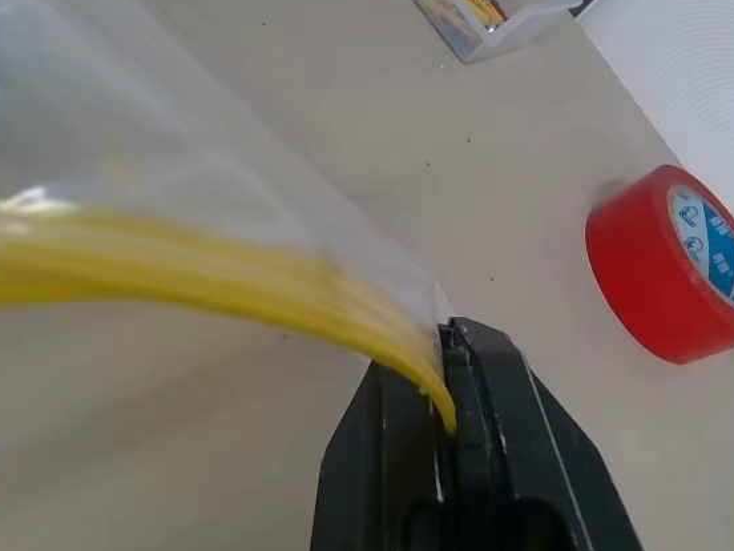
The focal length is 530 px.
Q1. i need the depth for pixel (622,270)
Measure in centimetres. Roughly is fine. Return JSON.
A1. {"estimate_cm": 27}

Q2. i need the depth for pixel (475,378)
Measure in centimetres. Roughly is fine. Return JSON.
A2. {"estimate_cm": 7}

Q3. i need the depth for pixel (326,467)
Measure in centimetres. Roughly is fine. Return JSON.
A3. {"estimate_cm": 6}

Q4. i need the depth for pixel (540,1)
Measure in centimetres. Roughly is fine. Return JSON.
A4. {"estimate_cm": 34}

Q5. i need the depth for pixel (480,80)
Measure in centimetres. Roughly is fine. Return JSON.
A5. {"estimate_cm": 31}

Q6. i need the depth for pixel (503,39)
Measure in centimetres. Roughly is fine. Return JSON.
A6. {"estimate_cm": 30}

